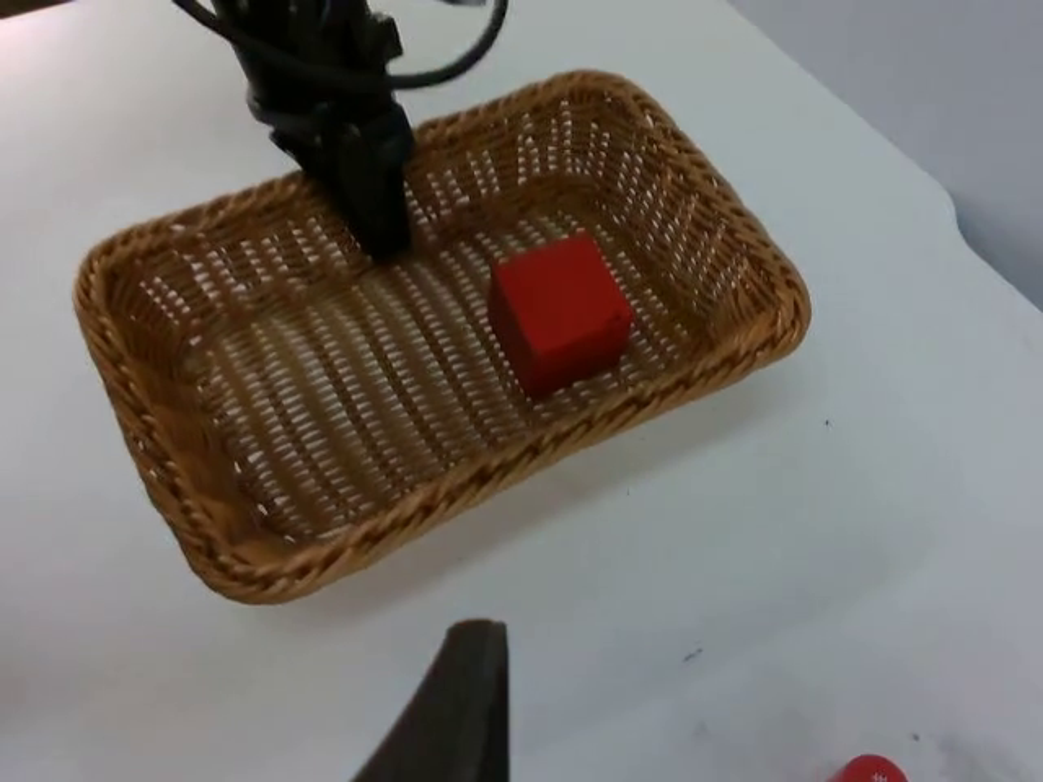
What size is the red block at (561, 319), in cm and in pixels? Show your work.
True span ≈ 7.5 cm
Opposite edges: (528, 252), (590, 375)
Span in the image = √((590 − 528)² + (375 − 252)²) = 138 px
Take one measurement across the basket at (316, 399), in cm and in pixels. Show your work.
True span ≈ 33.7 cm
Opposite edges: (133, 455), (710, 166)
Span in the image = √((710 − 133)² + (455 − 166)²) = 645 px
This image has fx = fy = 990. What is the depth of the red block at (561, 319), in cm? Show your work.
Depth = focal length × true span / span in the image = 990 × 7.5 / 138 = 53.8 cm
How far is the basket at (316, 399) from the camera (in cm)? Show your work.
Depth = focal length × true span / span in the image = 990 × 33.7 / 645 = 51.7 cm
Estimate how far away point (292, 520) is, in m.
0.509
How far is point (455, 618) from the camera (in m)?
0.509
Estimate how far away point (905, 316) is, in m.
0.655
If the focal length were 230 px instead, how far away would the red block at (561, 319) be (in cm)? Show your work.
Depth = focal length × true span / span in the image = 230 × 7.5 / 138 = 12.5 cm
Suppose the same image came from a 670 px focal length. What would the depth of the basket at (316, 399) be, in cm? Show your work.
Depth = focal length × true span / span in the image = 670 × 33.7 / 645 = 35.0 cm
